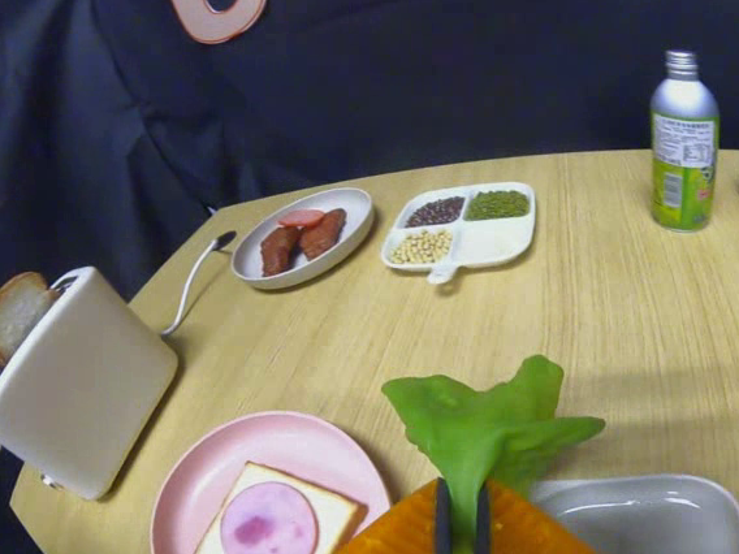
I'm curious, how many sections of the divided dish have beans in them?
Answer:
Three sections
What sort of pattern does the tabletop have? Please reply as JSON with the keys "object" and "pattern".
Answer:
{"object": "tabletop", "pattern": "light wood grain"}
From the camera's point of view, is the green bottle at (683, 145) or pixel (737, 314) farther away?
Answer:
The green bottle at (683, 145)
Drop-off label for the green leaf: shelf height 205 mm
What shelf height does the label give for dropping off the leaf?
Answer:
The label gives a shelf height of 205 mm.
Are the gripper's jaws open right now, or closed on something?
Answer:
Closed on a green leaf
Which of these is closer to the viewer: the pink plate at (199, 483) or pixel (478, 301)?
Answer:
The pink plate at (199, 483)
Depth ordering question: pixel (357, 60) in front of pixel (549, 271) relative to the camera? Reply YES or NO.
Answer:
NO
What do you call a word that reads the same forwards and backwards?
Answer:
A word that reads the same in both directions is called a palindrome.
